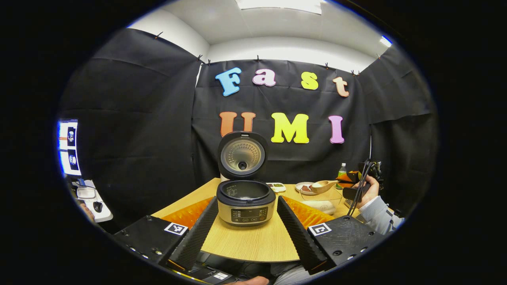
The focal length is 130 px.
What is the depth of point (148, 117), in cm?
65.0
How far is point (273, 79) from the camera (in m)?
1.042
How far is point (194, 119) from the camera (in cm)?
104.3
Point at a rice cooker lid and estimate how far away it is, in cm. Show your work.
Location: (243, 145)
Edge pixels: (218, 155), (266, 155)
Apparent span = 266 - 218 = 48 px
Real span: about 21.5 cm
Distance = focal length * real span / apparent span = 130 * 21.5 / 48 = 58.2 cm
